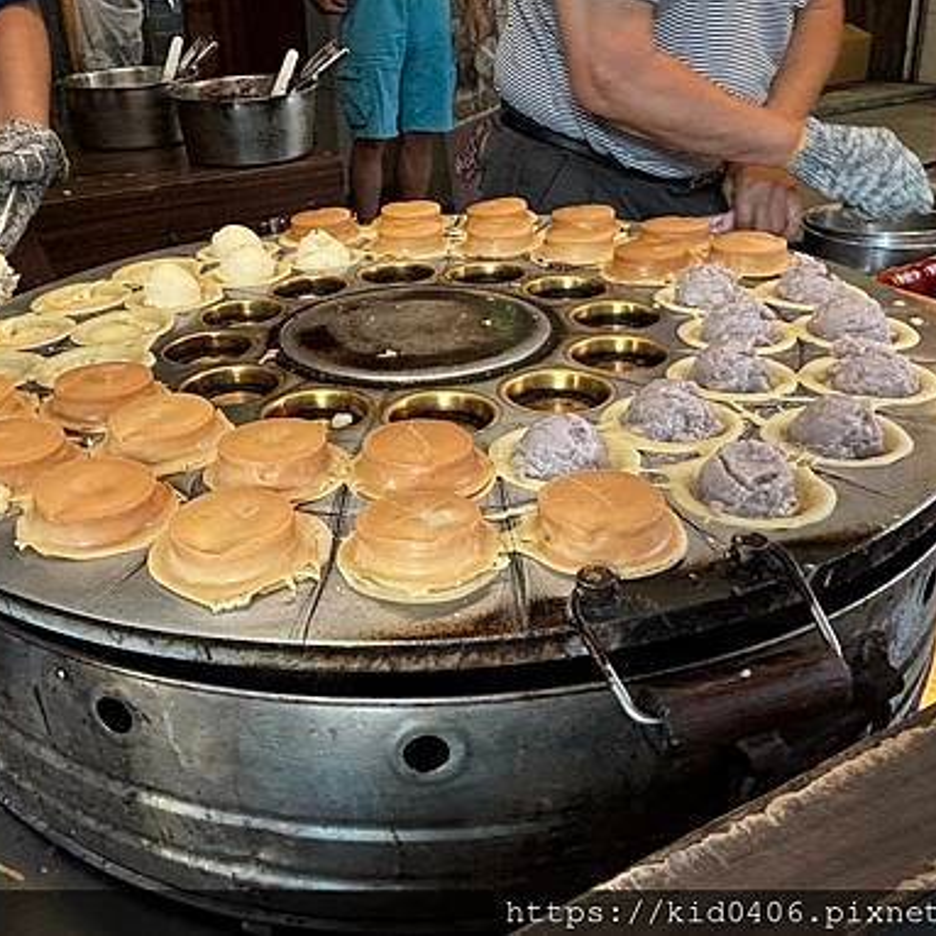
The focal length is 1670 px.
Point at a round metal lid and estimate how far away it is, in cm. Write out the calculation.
Pixel: (414, 336)
Edges: (277, 340), (553, 331)
Size in the image = sqrt((553 - 277)^2 + (340 - 331)^2) = 276 px
Actual size ≈ 19.1 cm
Distance = focal length * actual size / size in the image = 1670 * 19.1 / 276 = 115.6 cm
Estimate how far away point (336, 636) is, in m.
0.838
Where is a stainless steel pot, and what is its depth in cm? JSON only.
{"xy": [878, 238], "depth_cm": 164.6}
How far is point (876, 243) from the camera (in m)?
1.646
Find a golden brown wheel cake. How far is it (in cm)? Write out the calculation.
Pixel: (238, 548)
Edges: (150, 560), (328, 533)
Size in the image = sqrt((328 - 150)^2 + (560 - 533)^2) = 180 px
Actual size ≈ 9.6 cm
Distance = focal length * actual size / size in the image = 1670 * 9.6 / 180 = 89.1 cm
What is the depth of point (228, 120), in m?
2.213
